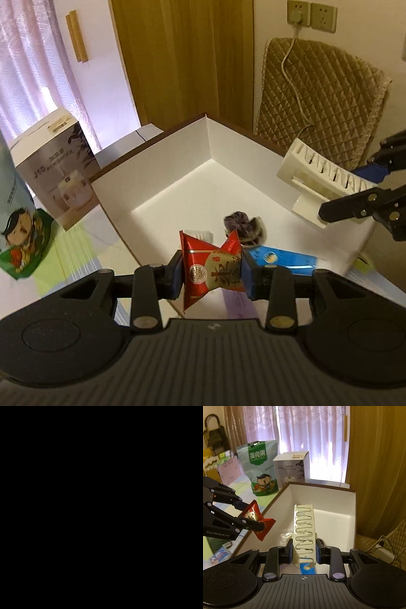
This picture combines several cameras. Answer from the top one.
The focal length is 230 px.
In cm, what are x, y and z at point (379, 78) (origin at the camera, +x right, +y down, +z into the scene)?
(43.5, -31.1, 39.1)

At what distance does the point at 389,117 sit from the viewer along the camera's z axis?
1.559ft

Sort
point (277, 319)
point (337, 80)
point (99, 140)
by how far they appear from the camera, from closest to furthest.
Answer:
point (277, 319), point (337, 80), point (99, 140)

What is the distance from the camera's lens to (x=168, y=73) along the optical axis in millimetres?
556

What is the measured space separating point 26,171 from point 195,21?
0.56 meters

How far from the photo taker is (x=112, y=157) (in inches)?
20.99

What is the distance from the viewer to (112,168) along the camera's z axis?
33.6cm

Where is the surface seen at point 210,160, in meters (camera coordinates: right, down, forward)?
(0.014, -0.087, 0.476)

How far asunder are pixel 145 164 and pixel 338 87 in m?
0.55

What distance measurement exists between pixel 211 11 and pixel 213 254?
2.256 ft

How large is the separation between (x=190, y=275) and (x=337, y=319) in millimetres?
90

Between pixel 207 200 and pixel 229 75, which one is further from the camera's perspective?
pixel 229 75

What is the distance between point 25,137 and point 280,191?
1.482ft

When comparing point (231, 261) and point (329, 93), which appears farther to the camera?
point (329, 93)

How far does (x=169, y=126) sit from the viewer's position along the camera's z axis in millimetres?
667

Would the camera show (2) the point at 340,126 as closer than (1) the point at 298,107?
Yes

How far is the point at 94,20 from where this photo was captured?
0.44 m

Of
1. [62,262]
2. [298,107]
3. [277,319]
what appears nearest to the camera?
[277,319]

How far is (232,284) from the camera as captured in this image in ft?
0.45

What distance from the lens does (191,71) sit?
1.964ft

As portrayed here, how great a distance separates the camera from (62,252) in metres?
0.37

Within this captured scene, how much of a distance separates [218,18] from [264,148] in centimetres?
51.3

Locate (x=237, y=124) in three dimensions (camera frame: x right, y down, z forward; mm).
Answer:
(135, -313, 881)
